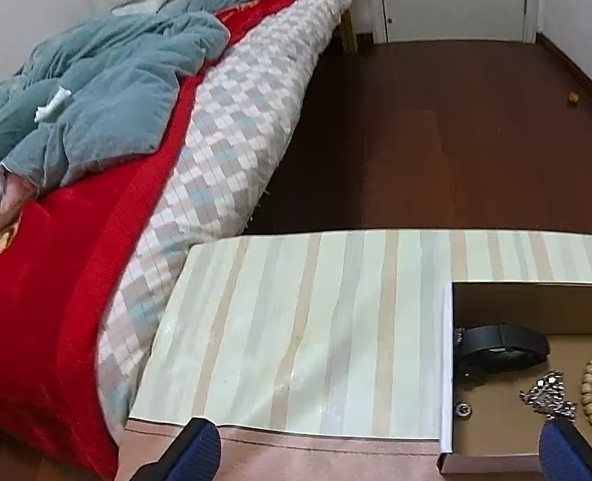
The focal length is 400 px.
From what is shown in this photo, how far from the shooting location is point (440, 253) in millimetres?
349

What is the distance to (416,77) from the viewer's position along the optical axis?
62.45 inches

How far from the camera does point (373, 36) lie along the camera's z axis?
197.7 cm

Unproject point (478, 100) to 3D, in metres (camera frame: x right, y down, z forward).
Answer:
(0.671, -0.571, 1.359)

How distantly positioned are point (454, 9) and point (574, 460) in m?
2.259

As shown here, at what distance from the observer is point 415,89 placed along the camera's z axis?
4.909ft

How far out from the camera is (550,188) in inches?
37.60

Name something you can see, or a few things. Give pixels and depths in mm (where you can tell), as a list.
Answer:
- silver chain (549, 394)
- bed (51, 204): 551 mm
- black band (500, 347)
- striped mat (309, 333): 327 mm

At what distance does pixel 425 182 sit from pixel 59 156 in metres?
0.918

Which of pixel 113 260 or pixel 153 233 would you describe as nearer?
pixel 113 260

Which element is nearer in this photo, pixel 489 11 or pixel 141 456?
pixel 141 456

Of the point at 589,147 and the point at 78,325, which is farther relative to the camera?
the point at 589,147

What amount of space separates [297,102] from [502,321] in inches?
22.38

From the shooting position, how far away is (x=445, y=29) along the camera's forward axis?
1857 millimetres

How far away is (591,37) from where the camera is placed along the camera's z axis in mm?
1157

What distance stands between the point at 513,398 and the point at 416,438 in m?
0.079

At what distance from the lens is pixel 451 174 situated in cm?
108.2

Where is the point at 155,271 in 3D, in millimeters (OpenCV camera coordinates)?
(-151, 28, 403)
